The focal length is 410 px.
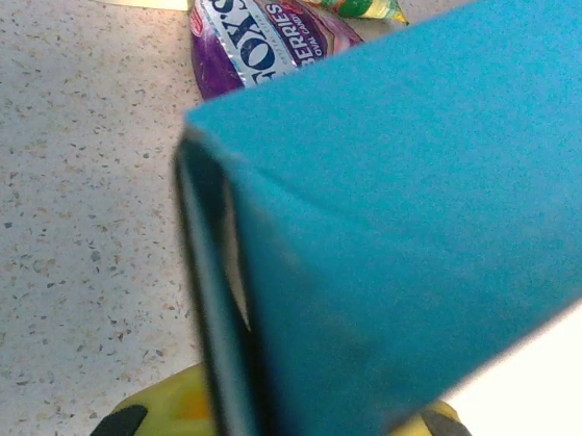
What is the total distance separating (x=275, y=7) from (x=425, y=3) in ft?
0.897

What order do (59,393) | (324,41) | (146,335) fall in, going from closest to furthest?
(59,393)
(146,335)
(324,41)

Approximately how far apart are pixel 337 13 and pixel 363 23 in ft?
0.141

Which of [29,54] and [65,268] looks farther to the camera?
[29,54]

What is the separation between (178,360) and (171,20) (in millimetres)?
217

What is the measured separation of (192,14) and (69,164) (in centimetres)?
11.9

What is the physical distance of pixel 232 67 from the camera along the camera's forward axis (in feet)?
0.752

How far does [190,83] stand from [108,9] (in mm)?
68

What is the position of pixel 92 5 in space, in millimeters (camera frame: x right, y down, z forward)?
(-123, -131, 244)

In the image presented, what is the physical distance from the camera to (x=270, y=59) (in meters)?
0.231

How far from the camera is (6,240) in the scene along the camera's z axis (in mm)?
173

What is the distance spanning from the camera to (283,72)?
9.14 inches

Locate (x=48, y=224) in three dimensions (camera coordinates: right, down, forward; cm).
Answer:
(-11.2, 0.3, 18.3)

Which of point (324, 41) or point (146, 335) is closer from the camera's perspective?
point (146, 335)

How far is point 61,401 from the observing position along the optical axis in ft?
0.522

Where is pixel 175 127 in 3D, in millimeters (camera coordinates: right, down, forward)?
(-68, -53, 236)

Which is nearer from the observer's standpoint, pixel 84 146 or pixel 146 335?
pixel 146 335

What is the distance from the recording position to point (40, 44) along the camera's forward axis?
0.218m

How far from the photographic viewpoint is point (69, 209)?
19.0 centimetres

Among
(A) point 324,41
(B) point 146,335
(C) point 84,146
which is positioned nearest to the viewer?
(B) point 146,335

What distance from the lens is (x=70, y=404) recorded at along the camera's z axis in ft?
0.525

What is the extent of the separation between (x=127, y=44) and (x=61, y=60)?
4.1cm

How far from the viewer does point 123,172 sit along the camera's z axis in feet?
0.690
